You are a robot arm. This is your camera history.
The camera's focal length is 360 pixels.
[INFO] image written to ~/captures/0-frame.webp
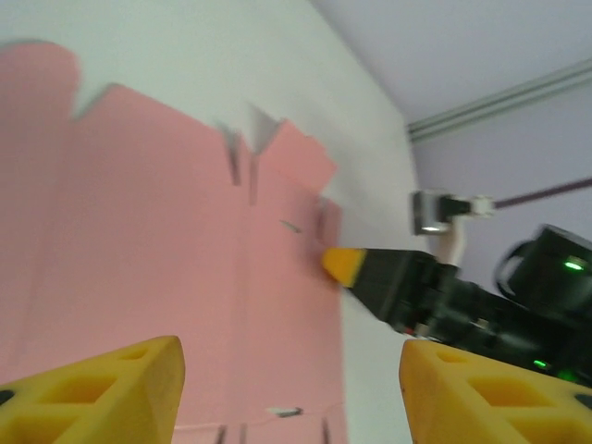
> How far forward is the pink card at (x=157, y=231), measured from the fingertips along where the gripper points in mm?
about 115 millimeters
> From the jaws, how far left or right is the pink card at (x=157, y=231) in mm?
left 82 millimeters
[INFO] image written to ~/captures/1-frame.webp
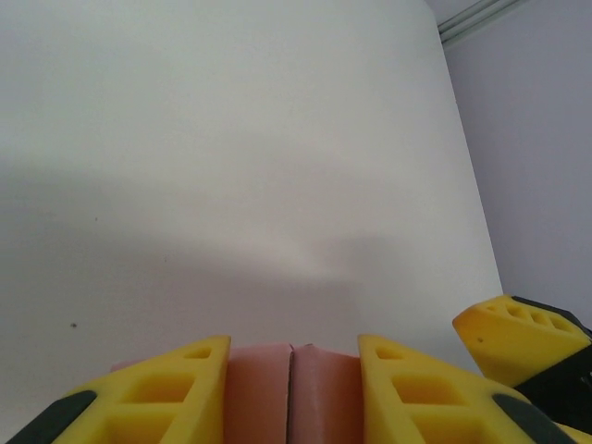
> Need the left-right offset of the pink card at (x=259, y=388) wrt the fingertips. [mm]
left 9 millimeters
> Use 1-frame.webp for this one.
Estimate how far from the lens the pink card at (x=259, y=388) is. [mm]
about 77 millimeters
